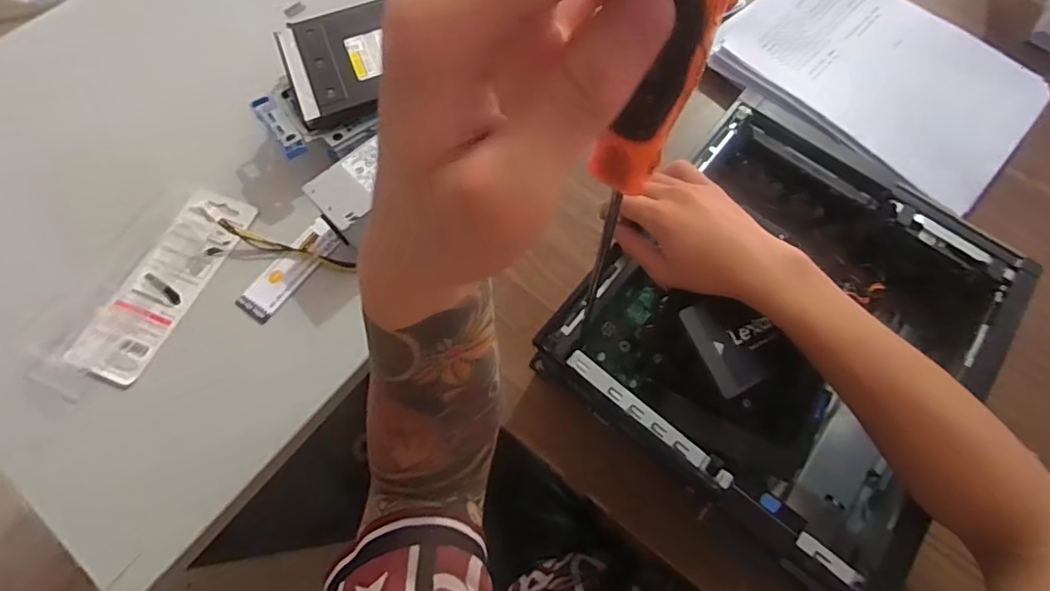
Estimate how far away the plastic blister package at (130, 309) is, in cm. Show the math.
Opposite edges: (54, 391), (249, 204)
Physical span ≈ 24.9 cm
Span in pixels = √((249 − 54)² + (391 − 204)²) = 270 px
Focal length ≈ 550 px
Distance from the camera = focal length × physical span ÷ span in pixels = 550 × 24.9 ÷ 270 = 50.7 cm
